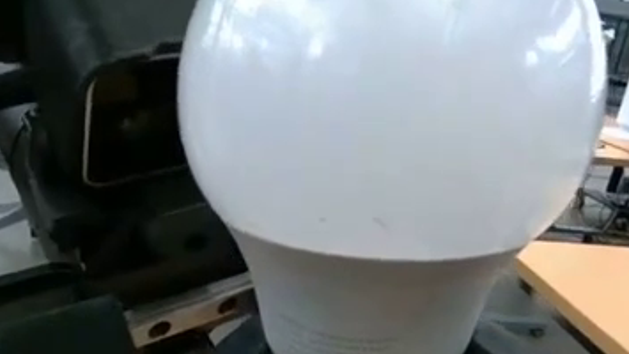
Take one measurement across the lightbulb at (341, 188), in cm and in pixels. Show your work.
Actual size ≈ 4.7 cm
Edges: (201, 188), (576, 188)
Size in the image = 576 - 201 = 375 px
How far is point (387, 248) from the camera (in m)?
0.066
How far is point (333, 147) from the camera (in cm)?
6.4
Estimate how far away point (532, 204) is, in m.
0.068
